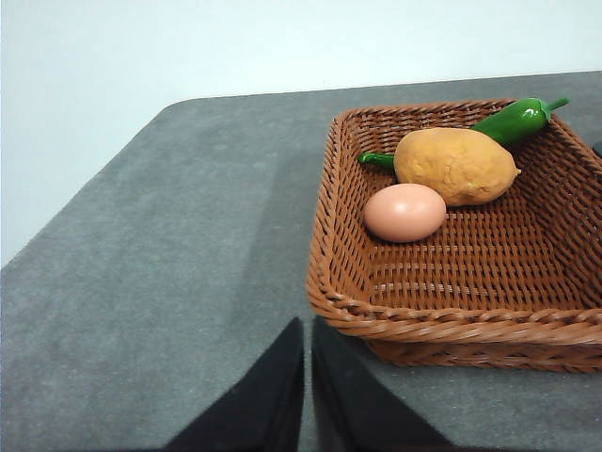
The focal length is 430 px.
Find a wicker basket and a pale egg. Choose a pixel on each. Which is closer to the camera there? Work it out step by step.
Wicker basket: at (338, 293), depth: about 21.0 cm
Pale egg: at (405, 212), depth: about 30.1 cm
Comparison: 21.0 < 30.1
Closer to the camera: wicker basket
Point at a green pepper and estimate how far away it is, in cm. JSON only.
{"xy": [512, 119], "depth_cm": 36.2}
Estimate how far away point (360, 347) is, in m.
0.26
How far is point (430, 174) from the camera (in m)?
0.33
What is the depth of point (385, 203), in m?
0.31
